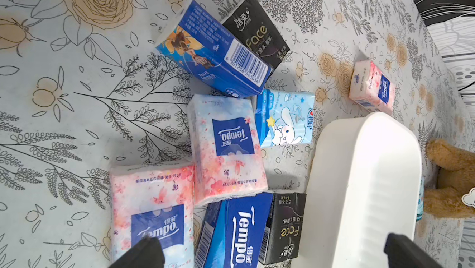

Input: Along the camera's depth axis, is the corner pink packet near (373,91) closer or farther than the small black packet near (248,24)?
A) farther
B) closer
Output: A) farther
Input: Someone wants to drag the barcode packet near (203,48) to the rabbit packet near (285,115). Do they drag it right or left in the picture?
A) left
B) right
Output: B) right
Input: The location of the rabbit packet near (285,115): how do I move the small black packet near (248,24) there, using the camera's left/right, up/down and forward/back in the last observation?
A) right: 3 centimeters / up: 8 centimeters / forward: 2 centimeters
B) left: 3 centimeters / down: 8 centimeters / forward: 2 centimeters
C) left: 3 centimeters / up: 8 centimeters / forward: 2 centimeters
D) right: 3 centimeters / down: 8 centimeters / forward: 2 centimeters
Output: D) right: 3 centimeters / down: 8 centimeters / forward: 2 centimeters
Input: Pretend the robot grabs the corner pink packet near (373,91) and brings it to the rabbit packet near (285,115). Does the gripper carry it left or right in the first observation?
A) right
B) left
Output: B) left
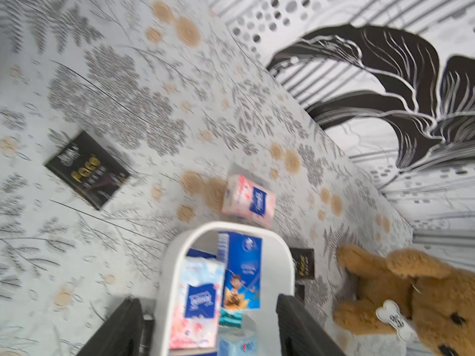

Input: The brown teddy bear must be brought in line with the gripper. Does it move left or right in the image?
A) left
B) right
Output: A) left
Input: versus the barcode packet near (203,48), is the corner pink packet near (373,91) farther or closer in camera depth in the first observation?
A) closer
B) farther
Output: B) farther
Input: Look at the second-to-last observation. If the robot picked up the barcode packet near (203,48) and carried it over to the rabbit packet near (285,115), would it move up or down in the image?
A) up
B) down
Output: B) down
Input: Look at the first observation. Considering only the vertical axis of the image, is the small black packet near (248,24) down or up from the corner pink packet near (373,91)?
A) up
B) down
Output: A) up
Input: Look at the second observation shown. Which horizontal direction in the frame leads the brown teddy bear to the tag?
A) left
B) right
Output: A) left
